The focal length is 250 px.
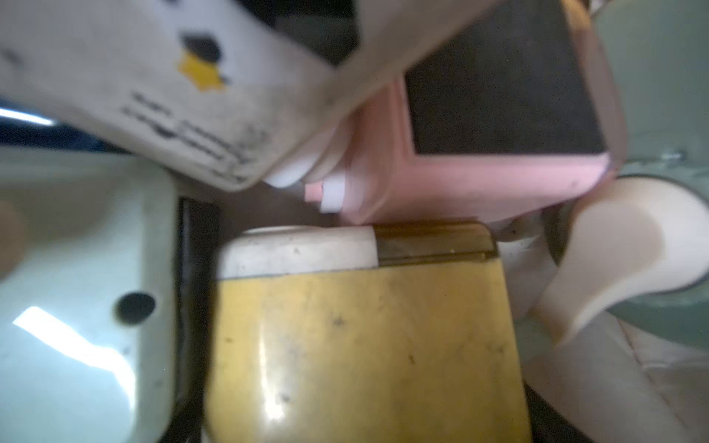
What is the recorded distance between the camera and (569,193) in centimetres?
5.5

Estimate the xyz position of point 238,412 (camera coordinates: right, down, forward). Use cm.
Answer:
(-2.5, 4.0, 5.5)

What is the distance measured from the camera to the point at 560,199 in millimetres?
57

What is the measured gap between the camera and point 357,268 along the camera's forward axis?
59 mm

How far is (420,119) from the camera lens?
4.8 cm

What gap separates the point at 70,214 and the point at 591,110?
11.1 centimetres

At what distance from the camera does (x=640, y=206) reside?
62 mm

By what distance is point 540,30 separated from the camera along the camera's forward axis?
2.11 inches

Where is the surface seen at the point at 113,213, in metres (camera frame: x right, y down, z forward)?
(-0.050, -0.001, 0.052)

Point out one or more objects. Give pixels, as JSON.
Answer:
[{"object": "yellow pencil sharpener", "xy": [365, 345]}]

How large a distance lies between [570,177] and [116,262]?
96 millimetres

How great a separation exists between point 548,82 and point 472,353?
2.28 inches

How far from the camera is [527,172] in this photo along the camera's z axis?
0.050m

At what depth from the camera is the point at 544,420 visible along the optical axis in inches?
2.33
